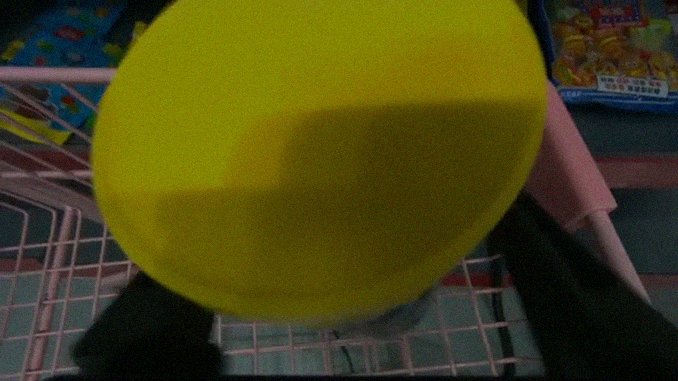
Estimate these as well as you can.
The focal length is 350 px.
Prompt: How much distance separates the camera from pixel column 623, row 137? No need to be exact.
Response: About 380 mm

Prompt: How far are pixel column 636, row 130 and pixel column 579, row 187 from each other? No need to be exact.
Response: About 353 mm

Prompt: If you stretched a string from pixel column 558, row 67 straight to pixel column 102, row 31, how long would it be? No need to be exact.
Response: About 543 mm

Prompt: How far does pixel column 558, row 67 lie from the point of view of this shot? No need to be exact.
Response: About 391 mm

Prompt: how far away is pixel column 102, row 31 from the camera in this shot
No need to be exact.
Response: About 414 mm

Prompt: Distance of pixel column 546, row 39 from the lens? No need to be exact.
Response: About 416 mm

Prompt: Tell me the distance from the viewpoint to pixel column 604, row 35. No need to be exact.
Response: About 405 mm

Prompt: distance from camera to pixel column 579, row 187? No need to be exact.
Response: About 134 mm

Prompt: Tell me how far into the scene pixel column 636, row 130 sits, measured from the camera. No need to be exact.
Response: About 382 mm

